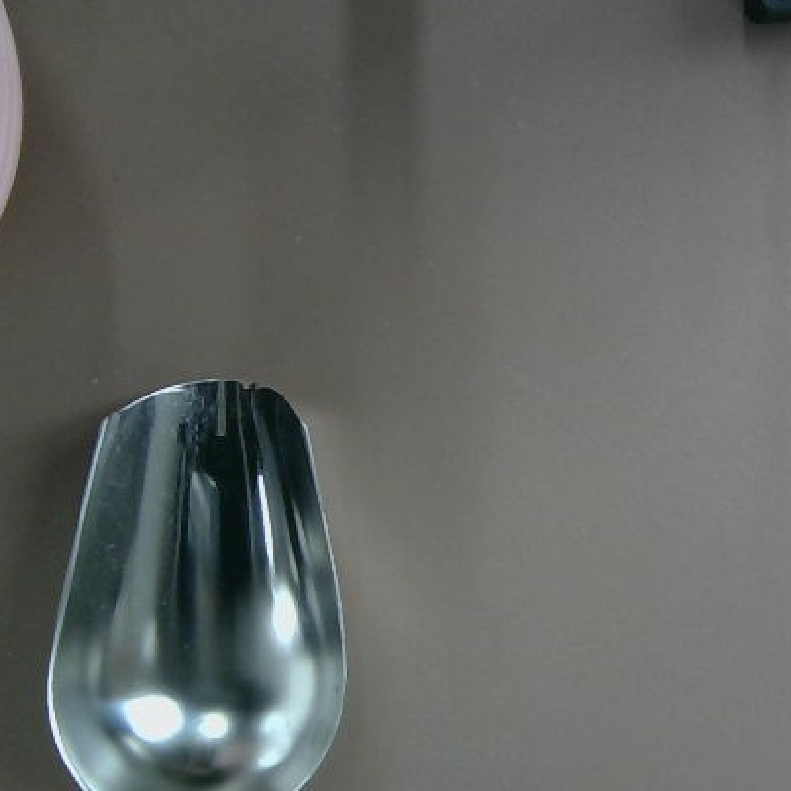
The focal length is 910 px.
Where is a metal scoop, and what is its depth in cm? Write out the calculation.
Position in the image: (197, 680)
Edges: (60, 601), (341, 647)
Size in the image = √((341 − 60)² + (647 − 601)²) = 285 px
Real size ≈ 9.3 cm
Distance from the camera = focal length × real size ÷ size in the image = 910 × 9.3 ÷ 285 = 29.7 cm
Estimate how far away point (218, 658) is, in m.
0.305
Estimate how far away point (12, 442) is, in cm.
32.6
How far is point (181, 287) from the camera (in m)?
0.322
